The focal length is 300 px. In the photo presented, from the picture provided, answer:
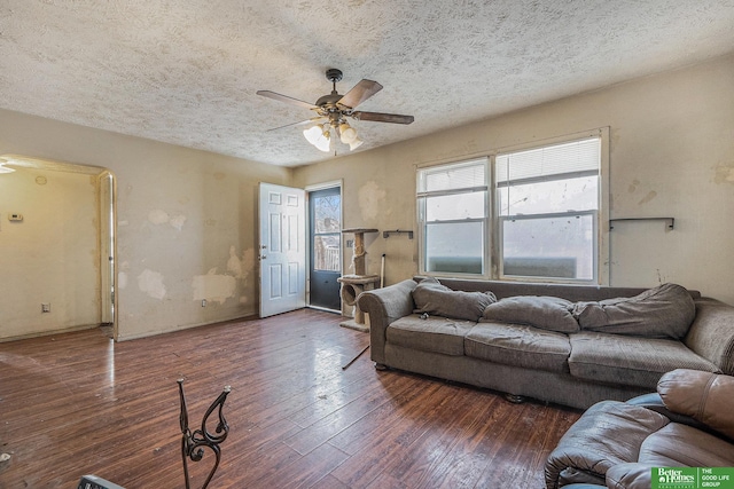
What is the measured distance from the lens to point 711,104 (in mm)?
2473

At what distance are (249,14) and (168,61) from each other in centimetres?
93

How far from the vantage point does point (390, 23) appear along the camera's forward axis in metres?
1.98

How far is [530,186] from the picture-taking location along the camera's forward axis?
3334 mm

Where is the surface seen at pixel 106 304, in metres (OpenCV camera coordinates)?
(-3.98, 0.91, 4.64)

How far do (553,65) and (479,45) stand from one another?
2.48 ft

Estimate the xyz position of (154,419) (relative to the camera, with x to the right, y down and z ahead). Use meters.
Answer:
(-1.47, 1.21, 2.11)

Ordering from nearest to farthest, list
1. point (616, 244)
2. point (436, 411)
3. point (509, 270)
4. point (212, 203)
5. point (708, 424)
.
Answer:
point (708, 424) < point (436, 411) < point (616, 244) < point (509, 270) < point (212, 203)

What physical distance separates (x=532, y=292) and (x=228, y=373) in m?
3.03

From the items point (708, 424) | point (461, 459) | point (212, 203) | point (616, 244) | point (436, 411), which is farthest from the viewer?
point (212, 203)

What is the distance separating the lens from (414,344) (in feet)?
8.91

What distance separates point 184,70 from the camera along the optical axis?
248 centimetres

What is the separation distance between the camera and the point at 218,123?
3.55 m

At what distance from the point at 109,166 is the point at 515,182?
4.86 m

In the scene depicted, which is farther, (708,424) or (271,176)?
(271,176)

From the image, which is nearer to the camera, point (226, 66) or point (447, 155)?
point (226, 66)

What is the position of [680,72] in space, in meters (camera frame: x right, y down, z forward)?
(2.64, -1.45, 2.56)

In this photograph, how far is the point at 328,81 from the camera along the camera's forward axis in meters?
2.68

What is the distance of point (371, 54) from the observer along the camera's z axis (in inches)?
90.0

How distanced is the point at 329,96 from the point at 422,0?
87 cm

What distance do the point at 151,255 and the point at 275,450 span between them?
11.4 feet

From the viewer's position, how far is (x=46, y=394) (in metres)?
2.45
